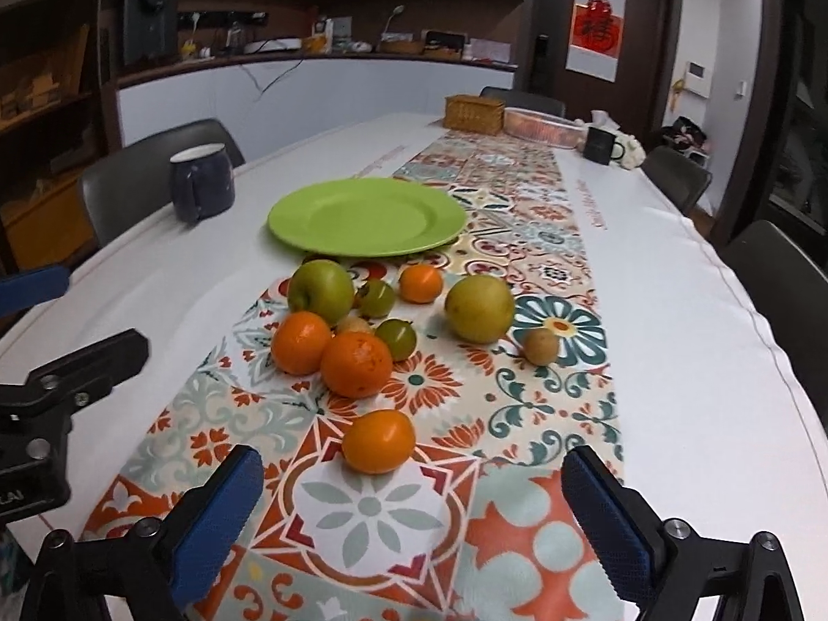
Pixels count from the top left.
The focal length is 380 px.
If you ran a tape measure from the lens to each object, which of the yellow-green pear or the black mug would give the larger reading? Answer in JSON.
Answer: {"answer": "the black mug"}
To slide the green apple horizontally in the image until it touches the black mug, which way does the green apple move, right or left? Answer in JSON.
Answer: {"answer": "right"}
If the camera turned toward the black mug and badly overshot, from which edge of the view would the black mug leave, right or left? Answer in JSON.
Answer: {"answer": "left"}
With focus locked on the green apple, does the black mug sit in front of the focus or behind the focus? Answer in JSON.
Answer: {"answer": "behind the focus"}
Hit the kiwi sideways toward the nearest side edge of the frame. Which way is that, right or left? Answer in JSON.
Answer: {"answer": "right"}
